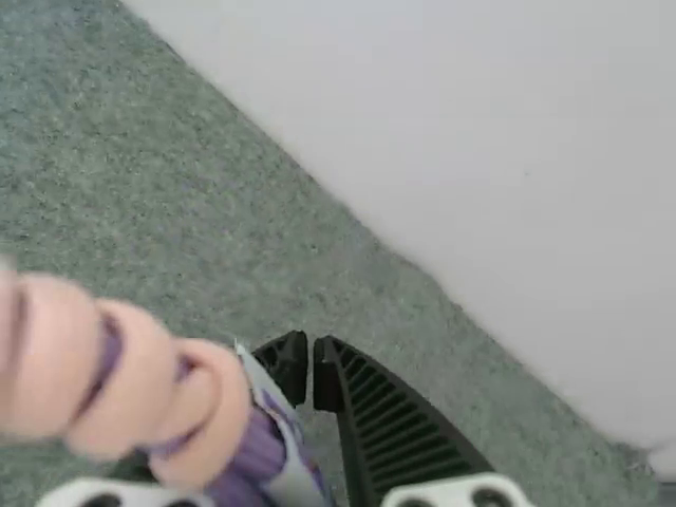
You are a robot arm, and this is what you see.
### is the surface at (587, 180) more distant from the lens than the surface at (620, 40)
yes

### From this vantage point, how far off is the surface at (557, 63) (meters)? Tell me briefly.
Somewhere near 0.295 m.

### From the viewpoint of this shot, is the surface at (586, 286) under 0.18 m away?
no

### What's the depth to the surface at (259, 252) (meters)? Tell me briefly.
Somewhere near 0.341 m.

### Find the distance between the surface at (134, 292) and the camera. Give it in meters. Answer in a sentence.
It's about 0.277 m away.

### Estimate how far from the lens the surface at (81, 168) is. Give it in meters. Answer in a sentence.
Its depth is about 0.291 m.

